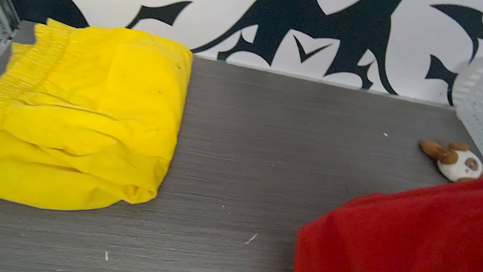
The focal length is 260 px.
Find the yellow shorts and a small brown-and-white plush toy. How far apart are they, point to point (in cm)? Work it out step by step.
Yellow shorts: pixel (76, 130), depth ≈ 34.4 cm
Small brown-and-white plush toy: pixel (455, 162), depth ≈ 45.1 cm
Gap in the image plane ≈ 61.1 cm
Depth gap = 45.1 − 34.4 = 10.7 cm
Total distance = √(gap in the image plane² + depth gap²) = √(61.1² + 10.7²) = 62.0 cm
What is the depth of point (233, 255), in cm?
34.0
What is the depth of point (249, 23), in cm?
50.1
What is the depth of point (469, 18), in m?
0.473
